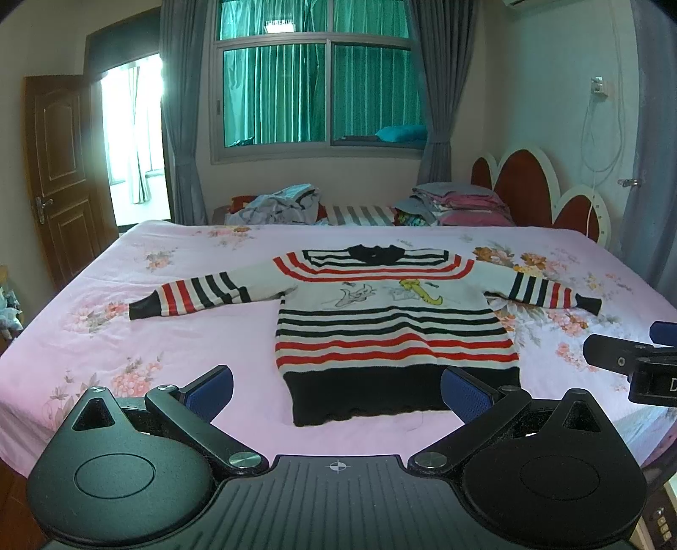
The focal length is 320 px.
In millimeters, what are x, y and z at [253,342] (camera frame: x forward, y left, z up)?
(549, 157, -90)

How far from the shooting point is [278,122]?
216.3cm

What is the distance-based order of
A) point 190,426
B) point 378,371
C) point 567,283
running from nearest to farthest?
point 190,426, point 378,371, point 567,283

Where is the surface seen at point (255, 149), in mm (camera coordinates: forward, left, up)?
(2116, 630, 1052)

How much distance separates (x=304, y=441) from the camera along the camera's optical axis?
37.1 cm

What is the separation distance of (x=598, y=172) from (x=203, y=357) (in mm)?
1687

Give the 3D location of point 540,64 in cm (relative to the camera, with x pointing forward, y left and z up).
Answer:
(121.7, -119.1, 135.7)

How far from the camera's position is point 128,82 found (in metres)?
2.599

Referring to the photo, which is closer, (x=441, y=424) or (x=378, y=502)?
(x=378, y=502)

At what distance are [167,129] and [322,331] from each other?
2122 millimetres

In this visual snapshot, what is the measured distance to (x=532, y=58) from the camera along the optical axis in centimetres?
127.1

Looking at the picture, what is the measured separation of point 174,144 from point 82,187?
2.988 feet

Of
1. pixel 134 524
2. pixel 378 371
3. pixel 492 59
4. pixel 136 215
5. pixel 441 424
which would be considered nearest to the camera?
pixel 134 524

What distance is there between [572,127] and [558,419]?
181.6 centimetres

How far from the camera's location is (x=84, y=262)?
1.915 meters

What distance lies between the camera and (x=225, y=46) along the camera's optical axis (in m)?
1.668

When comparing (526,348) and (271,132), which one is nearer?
(526,348)

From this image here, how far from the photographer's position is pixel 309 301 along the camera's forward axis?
2.172ft

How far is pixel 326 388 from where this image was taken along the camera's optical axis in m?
0.452

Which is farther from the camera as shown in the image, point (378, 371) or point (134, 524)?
point (378, 371)

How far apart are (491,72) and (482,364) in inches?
93.89

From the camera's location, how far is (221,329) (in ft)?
1.887

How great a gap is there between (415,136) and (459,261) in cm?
191.8
